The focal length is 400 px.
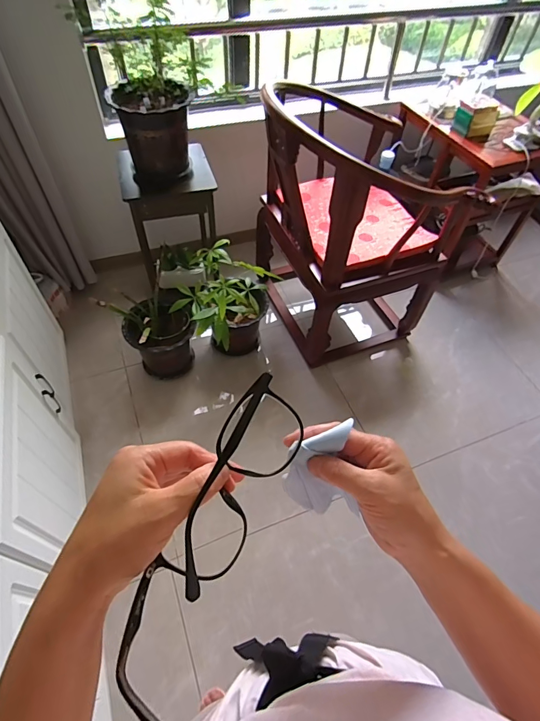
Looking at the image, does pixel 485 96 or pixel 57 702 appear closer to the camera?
pixel 57 702

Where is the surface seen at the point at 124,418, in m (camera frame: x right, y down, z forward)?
(-0.557, 0.223, 1.530)

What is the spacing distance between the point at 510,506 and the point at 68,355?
5.890ft

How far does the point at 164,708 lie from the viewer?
3.344 ft

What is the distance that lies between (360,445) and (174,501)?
150 mm

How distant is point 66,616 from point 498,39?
8.334 feet

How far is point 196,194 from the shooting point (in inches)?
57.46

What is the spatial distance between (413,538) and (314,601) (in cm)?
111.7

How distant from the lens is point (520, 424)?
5.257 feet

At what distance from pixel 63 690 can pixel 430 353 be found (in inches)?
70.51

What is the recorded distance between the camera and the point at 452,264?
1.995 metres

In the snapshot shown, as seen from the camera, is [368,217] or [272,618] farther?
[368,217]

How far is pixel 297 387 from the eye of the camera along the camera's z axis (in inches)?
68.68

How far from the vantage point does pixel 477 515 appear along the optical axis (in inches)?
55.38

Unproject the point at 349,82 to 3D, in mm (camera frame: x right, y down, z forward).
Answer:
(352, -1235, 1777)

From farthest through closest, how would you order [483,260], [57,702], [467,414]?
1. [483,260]
2. [467,414]
3. [57,702]

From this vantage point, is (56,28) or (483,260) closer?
(56,28)

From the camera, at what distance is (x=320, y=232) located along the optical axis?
1.451 meters

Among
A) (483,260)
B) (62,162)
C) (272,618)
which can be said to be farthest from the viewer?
(483,260)

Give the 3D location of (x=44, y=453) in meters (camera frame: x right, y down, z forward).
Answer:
(-0.563, 0.232, 0.996)

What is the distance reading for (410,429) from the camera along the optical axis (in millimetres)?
1596

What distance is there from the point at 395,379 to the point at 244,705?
1478 mm

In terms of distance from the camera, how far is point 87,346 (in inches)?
67.02
